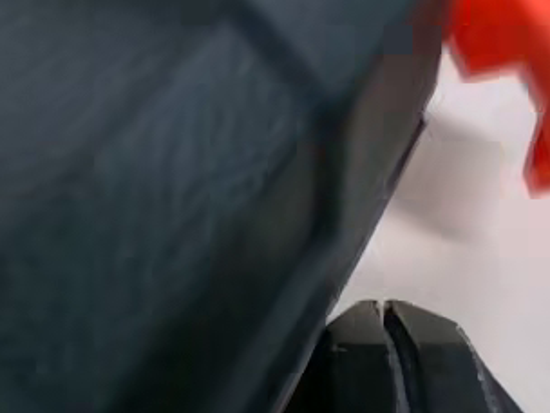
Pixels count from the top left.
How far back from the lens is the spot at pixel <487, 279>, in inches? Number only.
4.6

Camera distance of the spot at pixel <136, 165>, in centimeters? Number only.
9.6

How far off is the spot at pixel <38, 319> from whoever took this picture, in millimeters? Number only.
87

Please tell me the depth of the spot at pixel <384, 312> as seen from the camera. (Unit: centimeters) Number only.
8.9

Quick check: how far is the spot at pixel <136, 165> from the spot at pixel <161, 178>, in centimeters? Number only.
0.4

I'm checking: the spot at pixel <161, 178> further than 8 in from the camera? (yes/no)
No.

